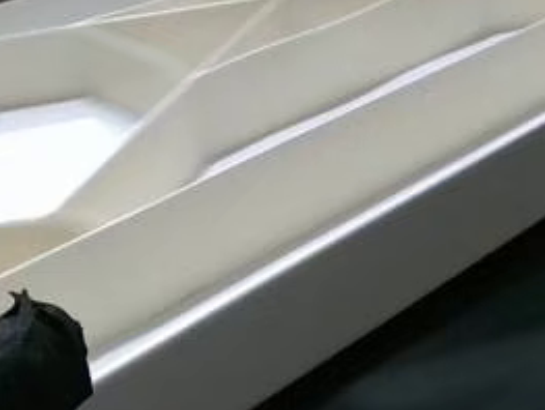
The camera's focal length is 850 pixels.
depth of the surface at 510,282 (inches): 9.1
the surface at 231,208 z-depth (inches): 6.7
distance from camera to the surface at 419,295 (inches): 8.7
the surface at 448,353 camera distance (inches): 8.4
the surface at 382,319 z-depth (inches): 8.5
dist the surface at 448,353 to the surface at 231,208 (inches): 3.1
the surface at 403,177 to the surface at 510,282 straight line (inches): 2.2
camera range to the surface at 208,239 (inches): 6.6
